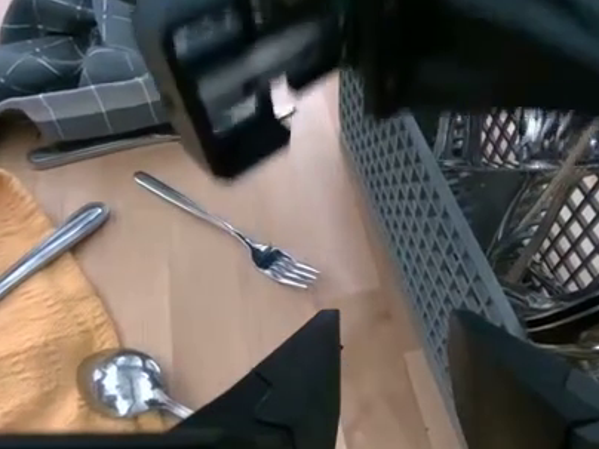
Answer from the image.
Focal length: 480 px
side-to-side offset of the fork from fingertips
(A) 3.8 in to the left (B) 3.8 in to the right
Answer: A
Along the gripper's forward direction, how far do the fingertips have left to the fork?
(A) 9.3 in (B) 4.3 in (C) 20.2 in
Answer: A
